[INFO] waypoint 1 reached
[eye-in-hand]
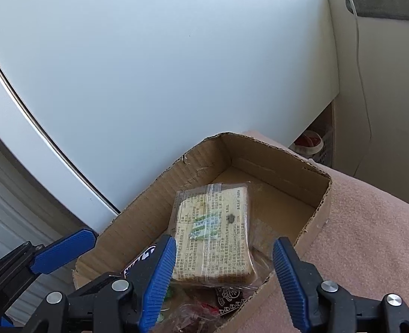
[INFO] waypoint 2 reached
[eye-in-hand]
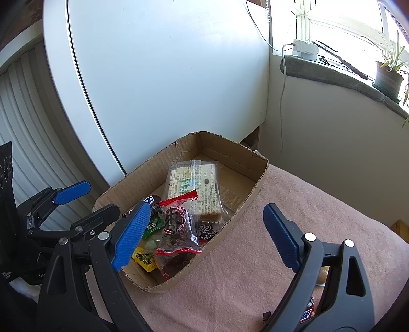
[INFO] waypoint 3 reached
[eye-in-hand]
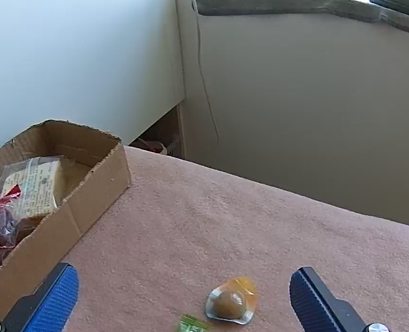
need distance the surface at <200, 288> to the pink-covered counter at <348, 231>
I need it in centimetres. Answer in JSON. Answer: {"answer_cm": 17}
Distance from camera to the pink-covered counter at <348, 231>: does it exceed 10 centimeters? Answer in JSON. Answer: {"answer": true}
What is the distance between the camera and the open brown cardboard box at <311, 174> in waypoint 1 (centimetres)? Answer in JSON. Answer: {"answer_cm": 20}
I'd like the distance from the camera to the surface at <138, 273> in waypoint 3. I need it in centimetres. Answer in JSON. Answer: {"answer_cm": 26}
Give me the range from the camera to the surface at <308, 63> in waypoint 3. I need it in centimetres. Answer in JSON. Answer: {"answer_cm": 58}
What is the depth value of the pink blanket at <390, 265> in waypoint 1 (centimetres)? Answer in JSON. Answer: {"answer_cm": 15}
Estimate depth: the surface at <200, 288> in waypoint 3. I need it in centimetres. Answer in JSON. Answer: {"answer_cm": 25}
